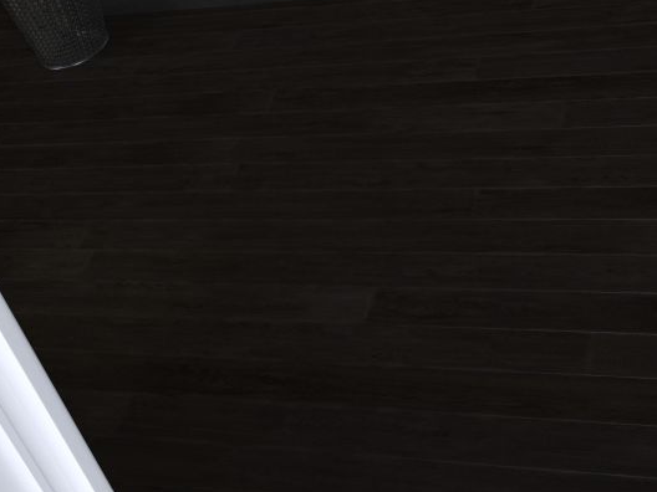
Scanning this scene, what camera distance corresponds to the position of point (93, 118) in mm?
3185

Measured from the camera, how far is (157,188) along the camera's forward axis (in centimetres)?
286

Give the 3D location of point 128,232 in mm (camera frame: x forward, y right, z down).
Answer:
(2743, -501, -33)

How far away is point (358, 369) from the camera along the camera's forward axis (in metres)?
2.23

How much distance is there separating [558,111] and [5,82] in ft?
5.83

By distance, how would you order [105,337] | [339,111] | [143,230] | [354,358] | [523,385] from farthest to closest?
[339,111] > [143,230] > [105,337] > [354,358] > [523,385]

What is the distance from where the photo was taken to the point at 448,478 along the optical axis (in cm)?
200

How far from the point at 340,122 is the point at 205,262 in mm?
571

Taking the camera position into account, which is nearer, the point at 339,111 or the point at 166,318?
the point at 166,318

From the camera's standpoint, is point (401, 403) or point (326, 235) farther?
point (326, 235)

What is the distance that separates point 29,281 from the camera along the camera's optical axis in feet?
8.81

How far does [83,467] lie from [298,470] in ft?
6.08

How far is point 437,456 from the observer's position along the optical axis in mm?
2037

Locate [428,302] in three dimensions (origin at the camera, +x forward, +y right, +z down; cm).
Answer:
(233, 21, 12)

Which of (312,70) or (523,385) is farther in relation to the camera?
(312,70)

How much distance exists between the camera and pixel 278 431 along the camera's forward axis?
216 centimetres

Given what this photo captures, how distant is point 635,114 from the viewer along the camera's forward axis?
8.68 ft

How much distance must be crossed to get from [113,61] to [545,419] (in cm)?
195

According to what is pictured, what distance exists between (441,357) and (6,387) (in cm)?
200

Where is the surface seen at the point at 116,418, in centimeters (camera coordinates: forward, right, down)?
(228, -44, 36)

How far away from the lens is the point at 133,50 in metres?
3.44

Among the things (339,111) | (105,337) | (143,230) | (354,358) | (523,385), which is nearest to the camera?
(523,385)

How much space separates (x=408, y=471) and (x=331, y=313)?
1.49 ft
